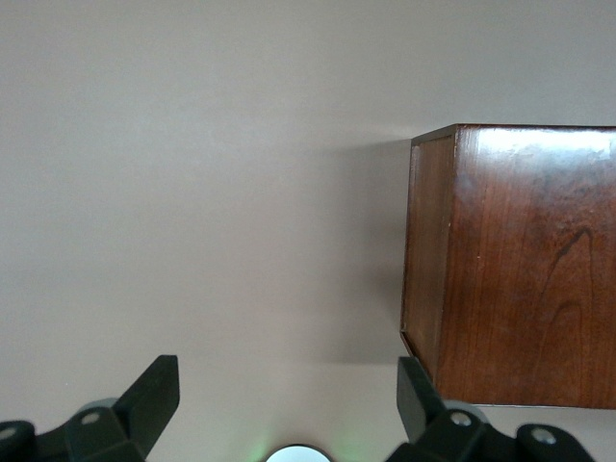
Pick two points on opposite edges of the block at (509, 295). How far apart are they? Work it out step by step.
Real span ≈ 33.7 cm
Opposite edges: (507, 403), (513, 126)
Apparent span = √((513 - 507)² + (403 - 126)²) = 277 px
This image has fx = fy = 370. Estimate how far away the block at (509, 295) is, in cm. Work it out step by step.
Distance from the camera = focal length · real span / apparent span = 370 · 33.7 / 277 = 45.0 cm
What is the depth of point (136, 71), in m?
0.613
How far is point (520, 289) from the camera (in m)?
0.440
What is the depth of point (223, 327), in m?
0.684
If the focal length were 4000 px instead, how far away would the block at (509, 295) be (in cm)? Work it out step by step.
Distance from the camera = focal length · real span / apparent span = 4000 · 33.7 / 277 = 486.6 cm
